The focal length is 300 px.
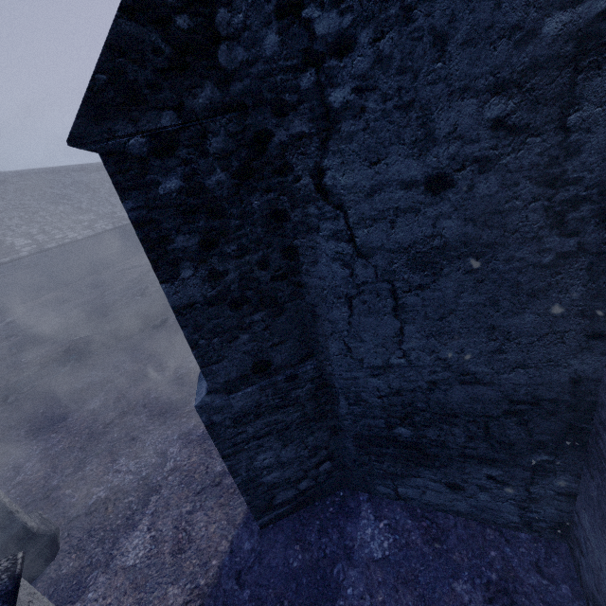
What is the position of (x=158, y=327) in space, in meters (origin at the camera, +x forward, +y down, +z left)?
(11.44, 0.91, 5.45)

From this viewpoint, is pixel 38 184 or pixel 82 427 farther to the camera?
pixel 38 184

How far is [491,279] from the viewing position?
234 cm

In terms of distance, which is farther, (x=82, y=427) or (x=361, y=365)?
(x=82, y=427)

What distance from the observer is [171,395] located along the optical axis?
290 inches

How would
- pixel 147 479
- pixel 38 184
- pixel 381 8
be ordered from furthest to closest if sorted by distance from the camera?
pixel 38 184, pixel 147 479, pixel 381 8

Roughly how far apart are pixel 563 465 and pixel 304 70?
13.3 ft

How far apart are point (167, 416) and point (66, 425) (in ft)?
8.90

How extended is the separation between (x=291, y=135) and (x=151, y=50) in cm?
108

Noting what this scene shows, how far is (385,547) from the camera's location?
3.62 meters

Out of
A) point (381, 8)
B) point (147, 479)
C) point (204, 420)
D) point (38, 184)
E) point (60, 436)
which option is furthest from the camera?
point (38, 184)

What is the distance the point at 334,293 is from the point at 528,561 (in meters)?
3.55

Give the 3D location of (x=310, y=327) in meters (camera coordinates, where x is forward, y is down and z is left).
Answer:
(3.21, 0.26, -0.08)

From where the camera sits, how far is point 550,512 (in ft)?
10.4

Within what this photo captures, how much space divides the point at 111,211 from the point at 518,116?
109 ft

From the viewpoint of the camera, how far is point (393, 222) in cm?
242

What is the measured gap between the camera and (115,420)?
6957 mm

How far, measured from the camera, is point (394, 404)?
3293 millimetres

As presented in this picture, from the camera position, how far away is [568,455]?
2.78m

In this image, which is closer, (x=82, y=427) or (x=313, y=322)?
(x=313, y=322)

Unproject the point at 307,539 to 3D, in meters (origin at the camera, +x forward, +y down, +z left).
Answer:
(3.89, 3.03, -0.05)

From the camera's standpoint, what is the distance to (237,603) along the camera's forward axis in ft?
11.4

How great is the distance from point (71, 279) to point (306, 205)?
27.8m
